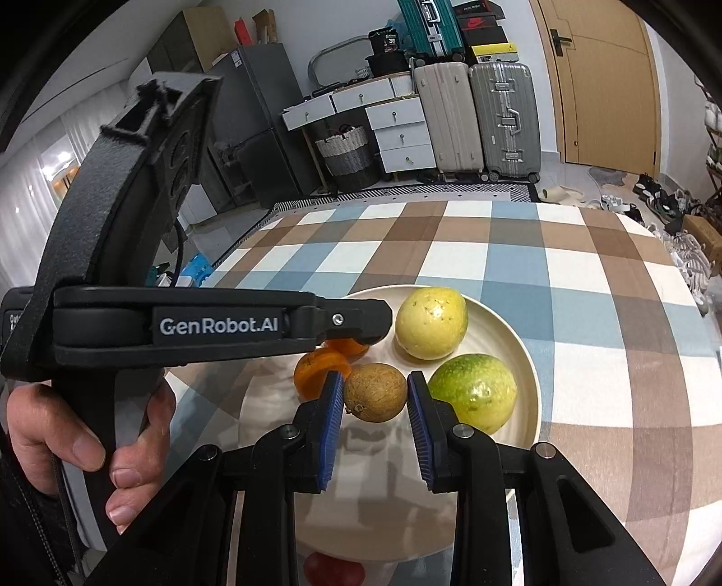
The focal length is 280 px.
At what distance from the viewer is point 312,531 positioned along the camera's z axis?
0.131 meters

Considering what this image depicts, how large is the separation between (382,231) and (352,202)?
5.498 ft

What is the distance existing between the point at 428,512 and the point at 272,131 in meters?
2.535

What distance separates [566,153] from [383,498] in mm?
2903

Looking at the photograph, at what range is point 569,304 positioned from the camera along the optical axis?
20.0 centimetres

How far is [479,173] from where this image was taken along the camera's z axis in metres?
1.584

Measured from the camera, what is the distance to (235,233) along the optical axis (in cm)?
231.1

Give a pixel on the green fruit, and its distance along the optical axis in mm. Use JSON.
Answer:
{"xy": [473, 390], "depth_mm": 127}

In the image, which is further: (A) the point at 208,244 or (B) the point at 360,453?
(A) the point at 208,244

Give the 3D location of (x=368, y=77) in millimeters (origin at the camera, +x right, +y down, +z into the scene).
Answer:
(-37, -1698, 1472)

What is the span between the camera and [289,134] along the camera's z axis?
6.438 feet

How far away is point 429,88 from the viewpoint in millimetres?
1253

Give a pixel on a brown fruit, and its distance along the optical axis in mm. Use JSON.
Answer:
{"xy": [376, 399], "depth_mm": 113}

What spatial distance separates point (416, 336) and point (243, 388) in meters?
0.172

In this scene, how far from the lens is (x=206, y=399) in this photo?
0.773ft

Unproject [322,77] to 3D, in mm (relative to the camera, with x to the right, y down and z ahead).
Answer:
(-463, -2127, 1808)

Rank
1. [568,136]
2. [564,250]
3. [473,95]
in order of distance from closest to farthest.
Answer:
[564,250] < [473,95] < [568,136]

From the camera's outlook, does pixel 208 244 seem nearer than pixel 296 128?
No

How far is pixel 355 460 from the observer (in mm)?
161

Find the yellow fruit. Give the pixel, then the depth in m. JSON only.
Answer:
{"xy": [431, 322], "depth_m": 0.172}

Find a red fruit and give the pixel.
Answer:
(334, 569)
